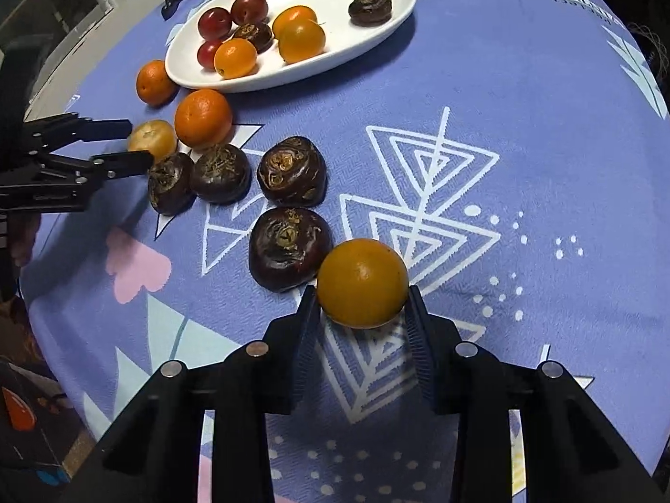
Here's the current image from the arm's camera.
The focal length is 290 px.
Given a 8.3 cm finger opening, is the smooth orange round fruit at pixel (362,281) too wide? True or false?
False
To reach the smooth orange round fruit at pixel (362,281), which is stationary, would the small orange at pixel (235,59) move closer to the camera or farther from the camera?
closer
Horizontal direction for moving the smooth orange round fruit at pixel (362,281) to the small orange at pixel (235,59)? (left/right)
left
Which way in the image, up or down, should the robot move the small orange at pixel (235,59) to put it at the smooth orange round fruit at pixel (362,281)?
down
